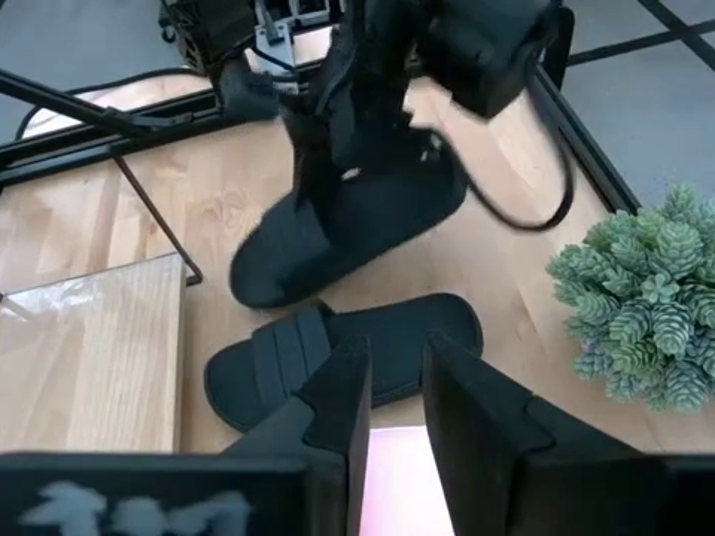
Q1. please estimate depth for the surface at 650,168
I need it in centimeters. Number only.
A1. 163.0

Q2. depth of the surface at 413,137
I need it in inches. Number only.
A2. 15.6

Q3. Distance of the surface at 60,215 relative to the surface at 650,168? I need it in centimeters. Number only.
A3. 172.2

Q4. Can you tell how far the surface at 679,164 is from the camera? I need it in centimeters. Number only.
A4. 162.2

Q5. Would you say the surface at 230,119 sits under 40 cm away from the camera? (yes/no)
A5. no

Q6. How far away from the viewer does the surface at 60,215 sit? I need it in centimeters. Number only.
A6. 61.8

